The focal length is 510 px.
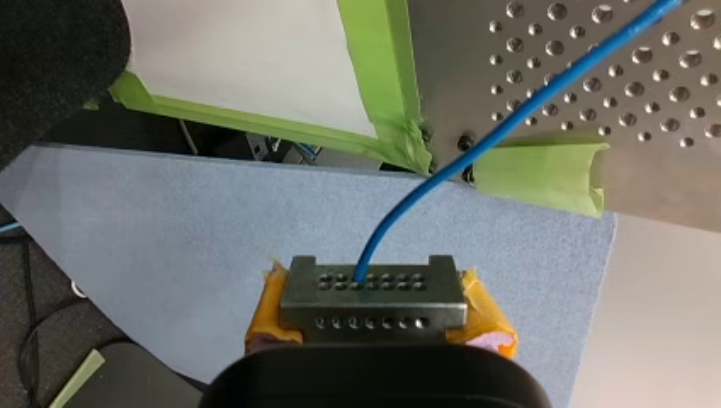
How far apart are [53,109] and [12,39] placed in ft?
0.22

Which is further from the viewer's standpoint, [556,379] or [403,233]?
[556,379]

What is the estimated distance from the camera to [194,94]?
17.61 inches

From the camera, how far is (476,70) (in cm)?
29.2

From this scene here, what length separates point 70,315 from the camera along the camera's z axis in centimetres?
74.0

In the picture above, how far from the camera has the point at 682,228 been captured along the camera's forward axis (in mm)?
330

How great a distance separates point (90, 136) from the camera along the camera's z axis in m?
0.70

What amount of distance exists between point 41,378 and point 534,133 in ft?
2.47

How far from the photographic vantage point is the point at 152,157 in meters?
0.46

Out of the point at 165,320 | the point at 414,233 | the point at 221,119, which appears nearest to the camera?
the point at 414,233

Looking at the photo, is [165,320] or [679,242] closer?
[679,242]

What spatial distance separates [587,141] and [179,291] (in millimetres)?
500

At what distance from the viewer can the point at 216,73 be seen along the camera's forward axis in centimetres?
40.8

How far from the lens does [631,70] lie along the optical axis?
25.2 centimetres

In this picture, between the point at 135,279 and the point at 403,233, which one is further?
the point at 135,279

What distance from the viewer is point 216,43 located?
1.242ft

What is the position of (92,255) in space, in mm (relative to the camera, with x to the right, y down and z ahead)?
(-324, 45, 618)

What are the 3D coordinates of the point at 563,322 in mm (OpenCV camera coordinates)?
(177, 92, 453)

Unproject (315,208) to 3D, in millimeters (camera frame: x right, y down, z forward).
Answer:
(-41, -9, 438)

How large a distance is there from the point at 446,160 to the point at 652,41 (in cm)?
15.2

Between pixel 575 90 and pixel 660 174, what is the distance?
0.07 m

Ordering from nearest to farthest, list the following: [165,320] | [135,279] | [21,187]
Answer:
[21,187]
[135,279]
[165,320]

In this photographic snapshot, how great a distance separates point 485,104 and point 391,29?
0.232 feet
